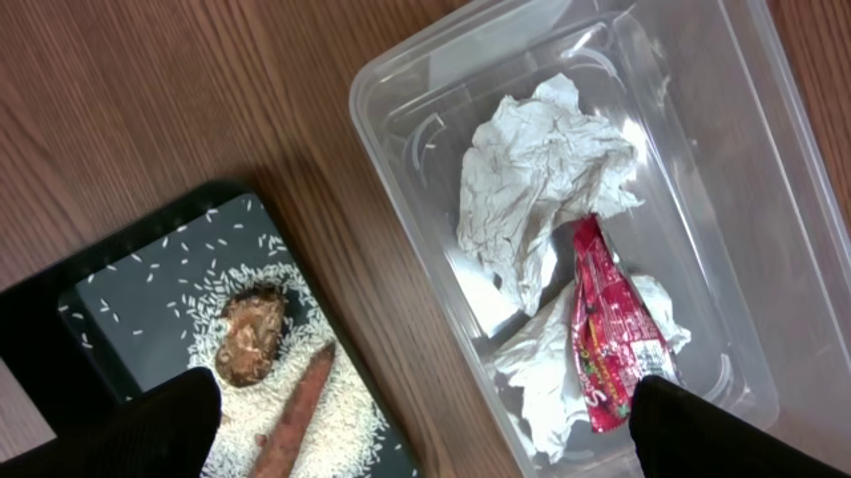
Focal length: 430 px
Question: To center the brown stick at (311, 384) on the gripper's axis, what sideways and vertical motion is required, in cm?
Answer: 7.8 cm left, then 14.5 cm down

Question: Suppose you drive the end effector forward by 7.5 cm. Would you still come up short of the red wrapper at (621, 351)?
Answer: yes

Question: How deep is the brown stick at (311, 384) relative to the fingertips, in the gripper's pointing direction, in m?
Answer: 0.150 m

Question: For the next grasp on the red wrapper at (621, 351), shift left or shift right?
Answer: right

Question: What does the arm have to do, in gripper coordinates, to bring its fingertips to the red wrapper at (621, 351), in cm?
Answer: 12.4 cm right, then 11.1 cm down, then 14.4 cm forward

